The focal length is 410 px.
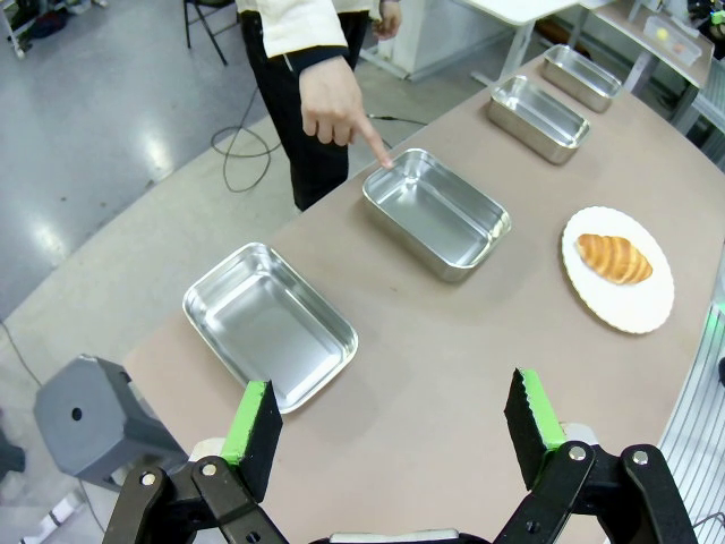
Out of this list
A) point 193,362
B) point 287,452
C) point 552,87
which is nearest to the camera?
point 287,452

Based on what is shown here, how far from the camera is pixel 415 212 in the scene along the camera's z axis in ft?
1.894

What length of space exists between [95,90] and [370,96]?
69.51 inches

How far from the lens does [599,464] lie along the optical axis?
0.291 ft

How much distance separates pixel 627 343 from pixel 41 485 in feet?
5.951

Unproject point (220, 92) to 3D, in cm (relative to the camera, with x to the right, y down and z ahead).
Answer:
(-78.1, -102.1, 201.5)

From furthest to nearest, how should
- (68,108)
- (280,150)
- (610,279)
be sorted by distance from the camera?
(68,108), (280,150), (610,279)

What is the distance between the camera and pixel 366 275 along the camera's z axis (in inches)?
20.80

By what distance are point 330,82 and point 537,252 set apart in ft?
1.240

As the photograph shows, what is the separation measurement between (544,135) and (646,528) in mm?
679

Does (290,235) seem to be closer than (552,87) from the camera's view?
Yes

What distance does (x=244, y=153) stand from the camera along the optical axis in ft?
5.933

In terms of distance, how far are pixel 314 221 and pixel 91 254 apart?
146.9 cm

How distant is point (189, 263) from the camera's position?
1535 millimetres

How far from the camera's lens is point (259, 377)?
1.491ft

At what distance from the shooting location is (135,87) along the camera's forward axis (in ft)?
6.686

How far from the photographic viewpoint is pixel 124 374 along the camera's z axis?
37.60 inches

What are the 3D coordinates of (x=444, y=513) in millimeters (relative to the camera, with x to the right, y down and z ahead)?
(91, 260, 396)

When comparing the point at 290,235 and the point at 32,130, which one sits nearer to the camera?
the point at 290,235

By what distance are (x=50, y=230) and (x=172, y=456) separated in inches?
52.31

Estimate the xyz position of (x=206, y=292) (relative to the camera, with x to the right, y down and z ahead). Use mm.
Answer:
(-182, 17, 458)

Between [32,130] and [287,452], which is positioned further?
[32,130]

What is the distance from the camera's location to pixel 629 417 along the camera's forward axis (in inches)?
17.95
